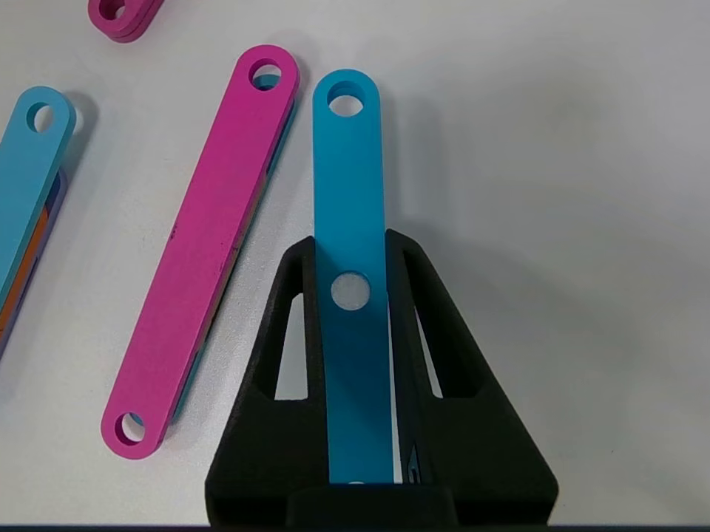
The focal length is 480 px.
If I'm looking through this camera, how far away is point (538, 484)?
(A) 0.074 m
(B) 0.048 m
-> A
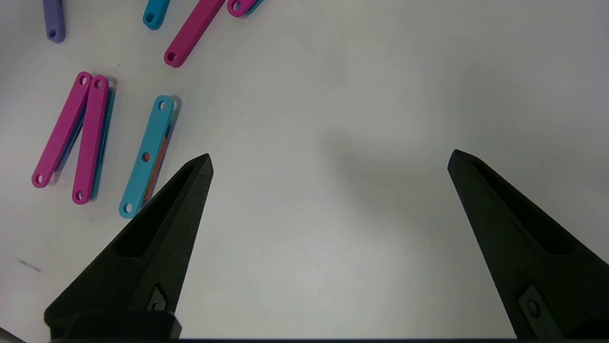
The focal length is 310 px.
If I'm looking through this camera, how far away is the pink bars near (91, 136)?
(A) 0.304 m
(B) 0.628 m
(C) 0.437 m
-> A
